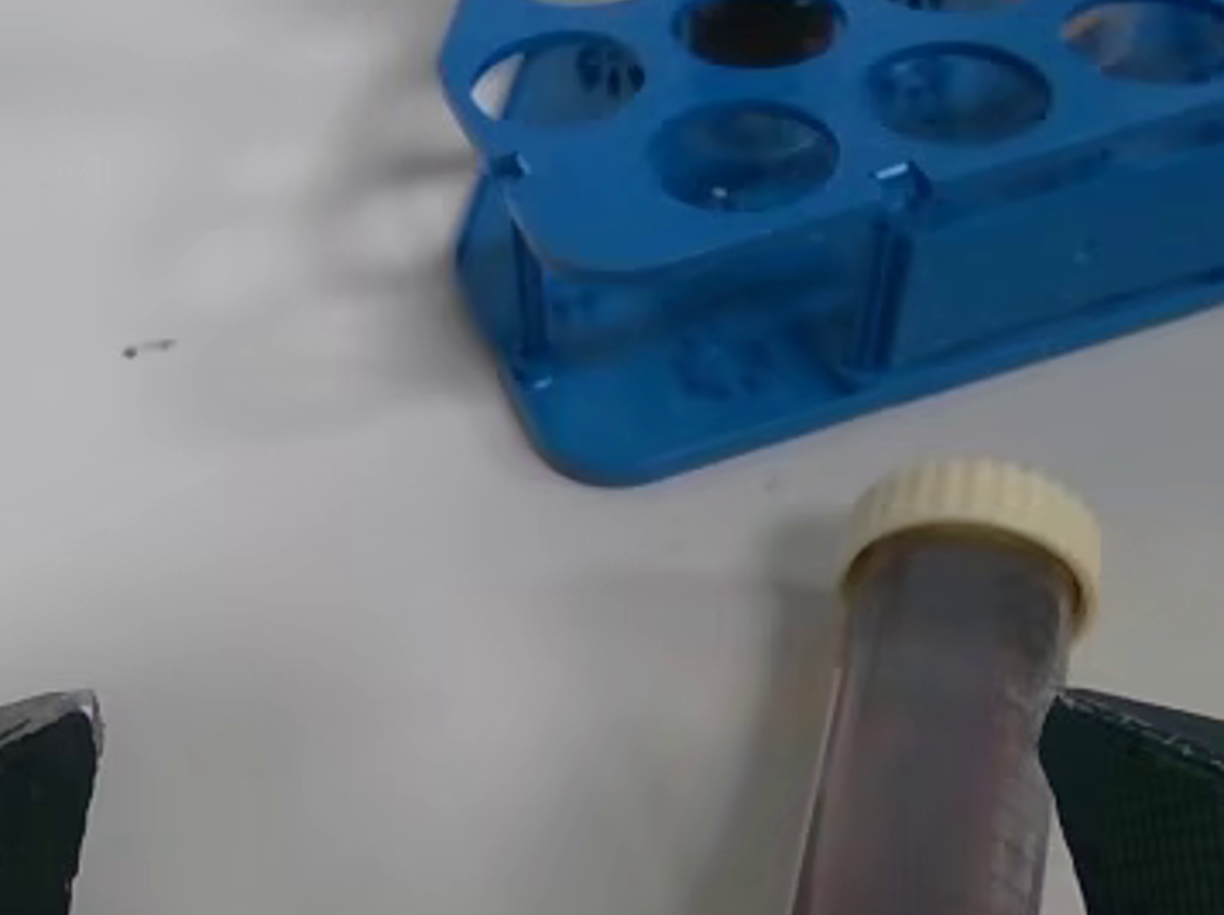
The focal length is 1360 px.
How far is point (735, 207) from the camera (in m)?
0.205
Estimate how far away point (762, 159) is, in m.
0.211
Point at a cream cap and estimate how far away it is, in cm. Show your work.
Position in the image: (948, 495)
Opposite edges: (856, 509), (1098, 559)
Size in the image = sqrt((1098 - 856)^2 + (559 - 509)^2) = 247 px
Actual size: about 3.1 cm
Depth = focal length * actual size / size in the image = 1360 * 3.1 / 247 = 17.1 cm
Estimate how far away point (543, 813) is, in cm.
18.6
